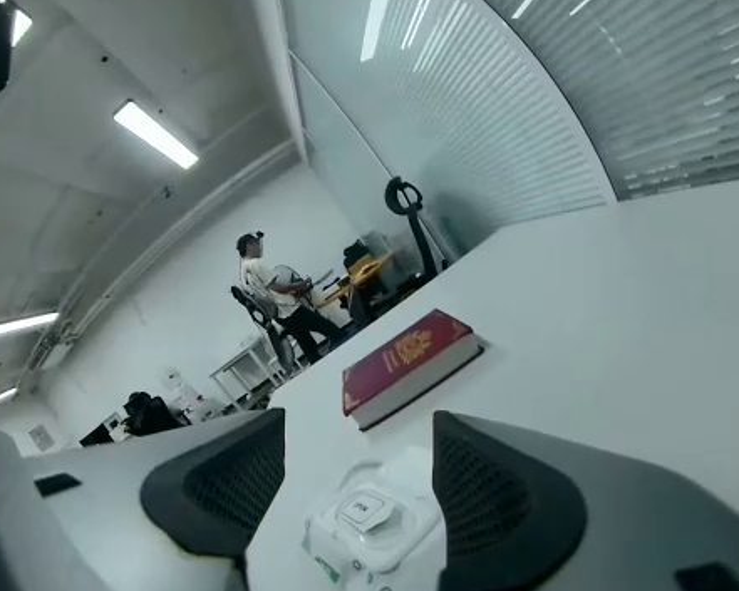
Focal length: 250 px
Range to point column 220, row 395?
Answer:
That's 377.4 centimeters.
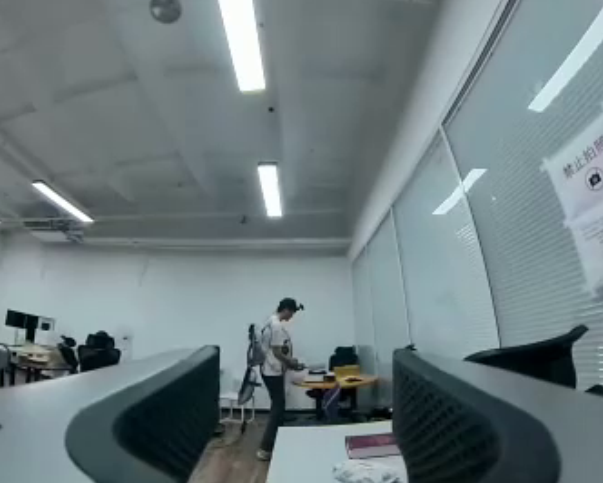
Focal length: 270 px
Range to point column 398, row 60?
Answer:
That's 202.0 centimeters.
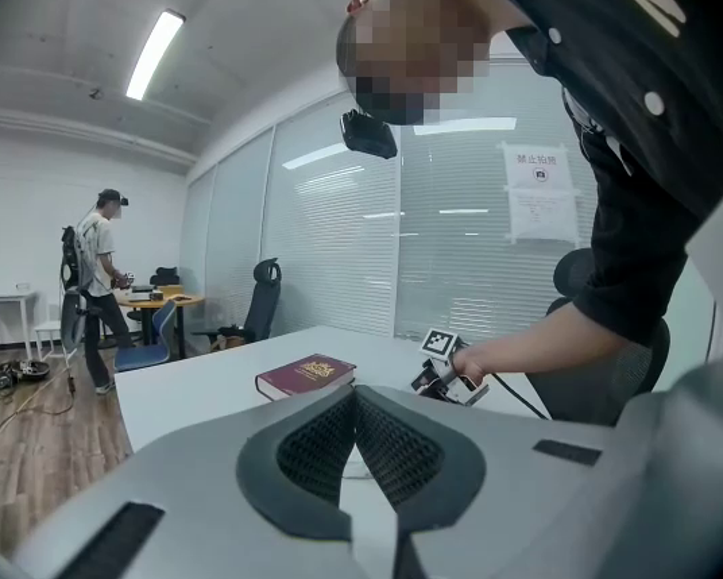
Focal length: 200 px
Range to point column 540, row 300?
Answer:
That's 72.5 centimeters.
